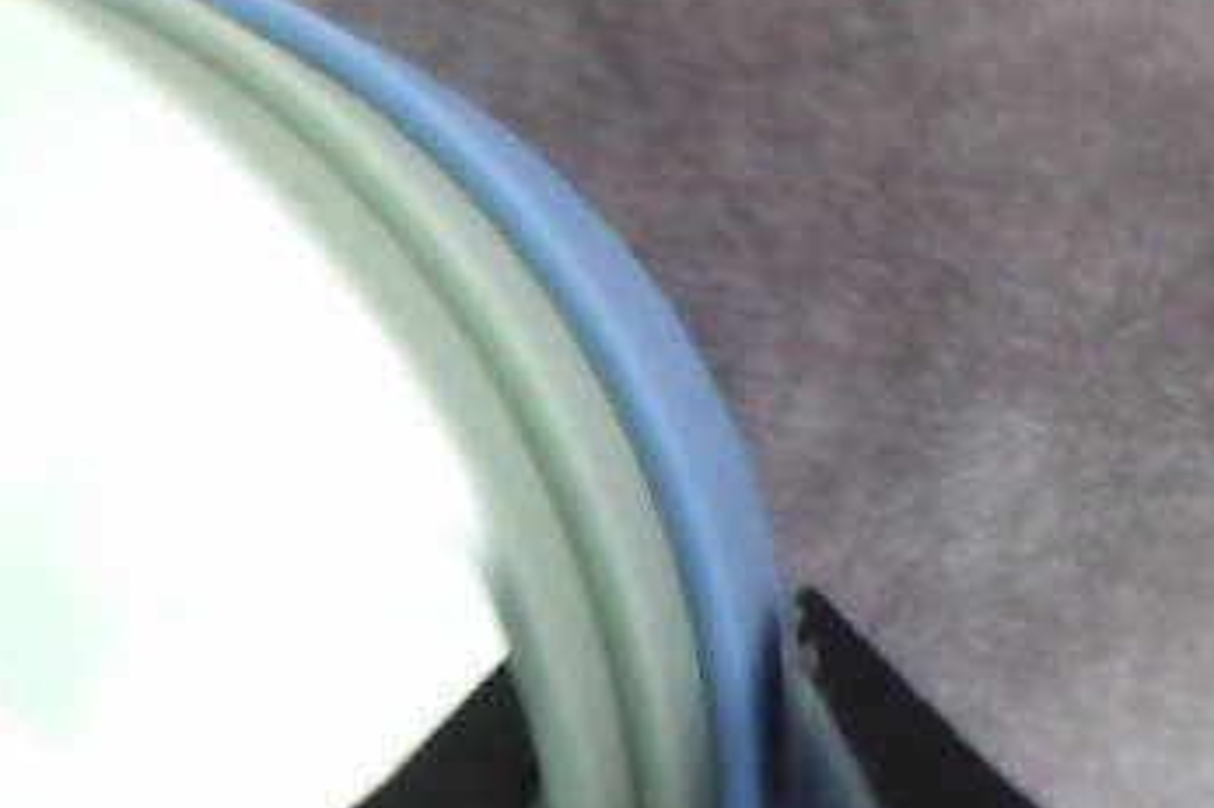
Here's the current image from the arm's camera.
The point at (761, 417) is 0 mm above the table.
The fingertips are 47 mm off the table.
